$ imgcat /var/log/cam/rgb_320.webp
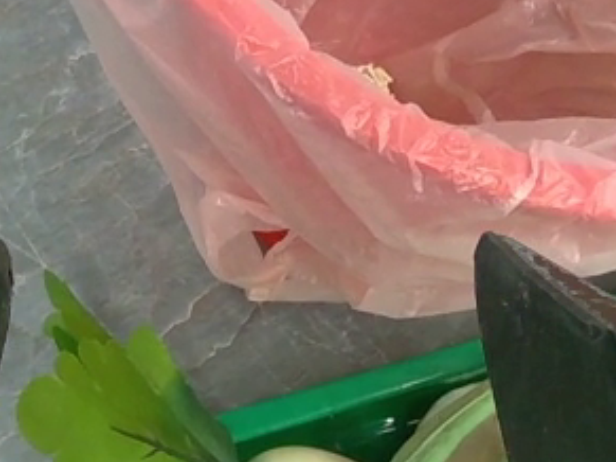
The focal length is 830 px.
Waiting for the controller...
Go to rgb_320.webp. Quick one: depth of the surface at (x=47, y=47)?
Depth: 40.9 cm.
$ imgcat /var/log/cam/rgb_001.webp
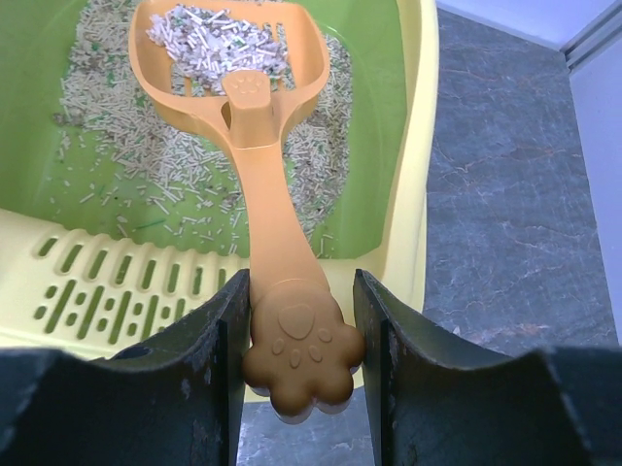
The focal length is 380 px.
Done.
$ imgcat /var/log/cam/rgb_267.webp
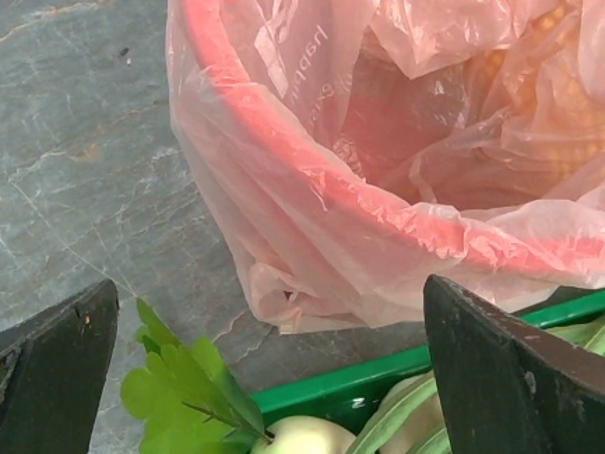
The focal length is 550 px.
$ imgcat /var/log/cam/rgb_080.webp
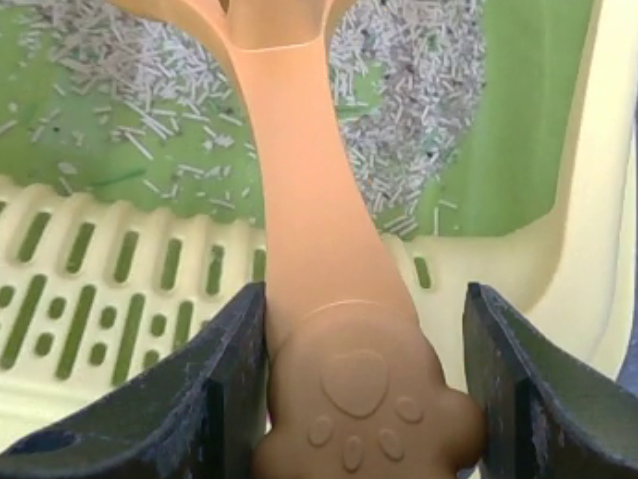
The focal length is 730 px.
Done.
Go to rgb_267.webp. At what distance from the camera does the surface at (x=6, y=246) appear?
Roughly 37.0 cm.
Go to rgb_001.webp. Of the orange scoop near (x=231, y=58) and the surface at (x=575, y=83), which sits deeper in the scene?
It's the surface at (x=575, y=83).
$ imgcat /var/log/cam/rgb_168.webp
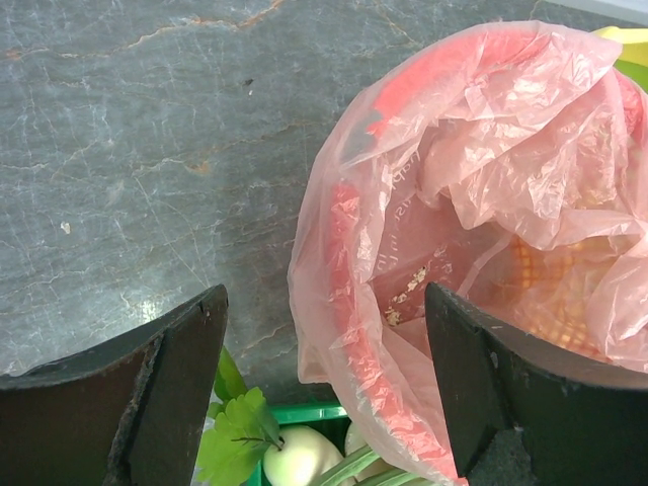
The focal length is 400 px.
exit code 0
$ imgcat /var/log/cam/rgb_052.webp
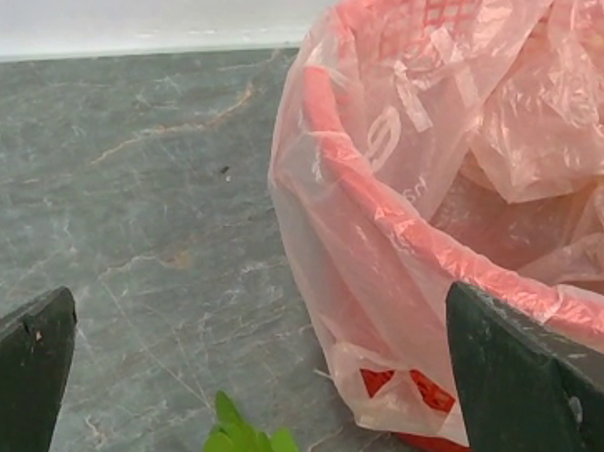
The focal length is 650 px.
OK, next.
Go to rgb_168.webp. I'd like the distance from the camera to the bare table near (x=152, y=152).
Its depth is about 36.6 cm.
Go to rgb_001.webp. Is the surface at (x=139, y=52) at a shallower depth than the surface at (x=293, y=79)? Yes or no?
Yes
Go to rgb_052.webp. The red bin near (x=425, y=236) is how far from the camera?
Maybe 23.1 cm.
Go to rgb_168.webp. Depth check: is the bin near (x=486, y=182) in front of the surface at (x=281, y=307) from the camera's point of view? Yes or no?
Yes
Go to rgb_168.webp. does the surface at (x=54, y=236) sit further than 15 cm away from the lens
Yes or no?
Yes
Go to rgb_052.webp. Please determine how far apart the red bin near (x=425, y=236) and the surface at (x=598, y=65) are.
That's roughly 19.9 cm.
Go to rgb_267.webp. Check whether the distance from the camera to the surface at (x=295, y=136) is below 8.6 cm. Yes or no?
No
